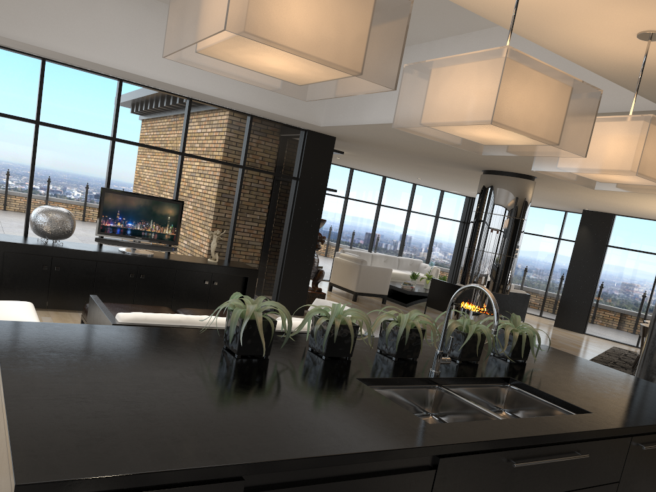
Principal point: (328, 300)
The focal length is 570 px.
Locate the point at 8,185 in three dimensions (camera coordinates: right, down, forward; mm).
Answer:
(-3630, -1304, 6428)

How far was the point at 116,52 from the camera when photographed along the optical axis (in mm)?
6105

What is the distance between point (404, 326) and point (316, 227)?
6220 millimetres

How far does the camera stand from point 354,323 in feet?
7.91

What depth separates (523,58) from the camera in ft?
6.22

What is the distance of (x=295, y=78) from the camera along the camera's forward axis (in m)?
1.89

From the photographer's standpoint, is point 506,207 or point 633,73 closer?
point 633,73

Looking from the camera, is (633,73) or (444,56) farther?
(444,56)

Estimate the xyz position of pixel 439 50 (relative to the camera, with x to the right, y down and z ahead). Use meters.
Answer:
(1.13, -2.53, 5.73)

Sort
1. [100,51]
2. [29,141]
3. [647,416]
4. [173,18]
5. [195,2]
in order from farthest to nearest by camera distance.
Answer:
1. [29,141]
2. [100,51]
3. [647,416]
4. [173,18]
5. [195,2]

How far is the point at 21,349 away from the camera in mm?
1758

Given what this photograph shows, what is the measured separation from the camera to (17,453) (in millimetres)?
1149

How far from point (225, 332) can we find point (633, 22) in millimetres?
2277

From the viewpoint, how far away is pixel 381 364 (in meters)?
2.41

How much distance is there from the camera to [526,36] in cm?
295

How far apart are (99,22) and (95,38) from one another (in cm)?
18

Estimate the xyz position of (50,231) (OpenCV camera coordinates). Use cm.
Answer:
(-302, -75, 615)

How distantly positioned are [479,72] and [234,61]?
83cm

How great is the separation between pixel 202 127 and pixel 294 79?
591cm

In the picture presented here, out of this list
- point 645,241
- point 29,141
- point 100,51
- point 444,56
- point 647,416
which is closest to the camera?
point 647,416

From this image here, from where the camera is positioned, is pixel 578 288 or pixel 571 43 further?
pixel 578 288

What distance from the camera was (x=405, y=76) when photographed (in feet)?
7.50

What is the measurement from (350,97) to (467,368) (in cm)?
524
